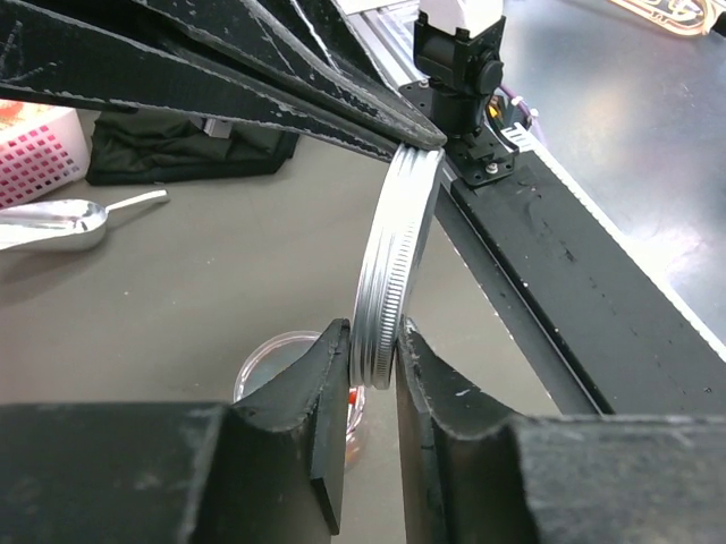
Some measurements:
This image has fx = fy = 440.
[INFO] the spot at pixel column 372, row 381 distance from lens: 12.8 cm
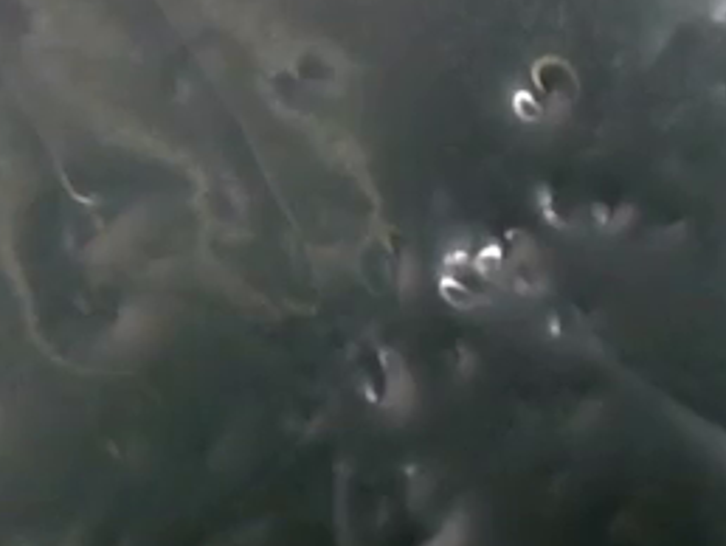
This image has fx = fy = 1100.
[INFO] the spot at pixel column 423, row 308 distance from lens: 6.1 cm
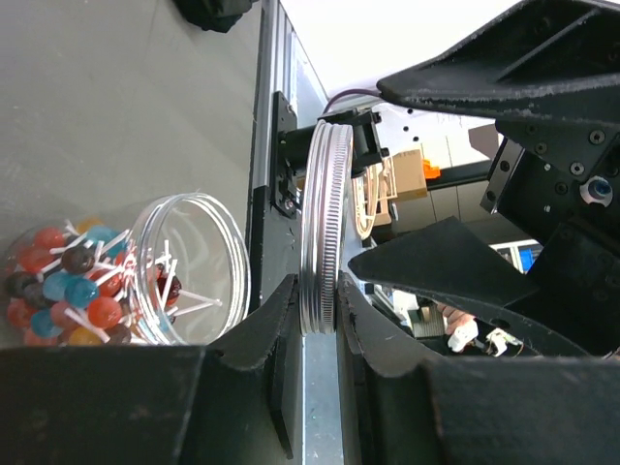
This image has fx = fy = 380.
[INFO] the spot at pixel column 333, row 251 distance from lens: 11.8 cm
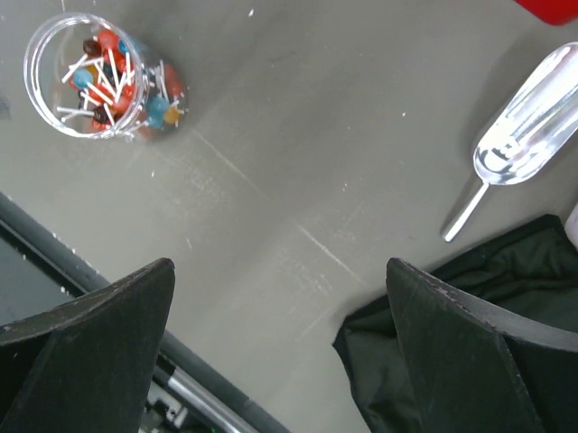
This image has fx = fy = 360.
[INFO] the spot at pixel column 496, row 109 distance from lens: 32.5 cm
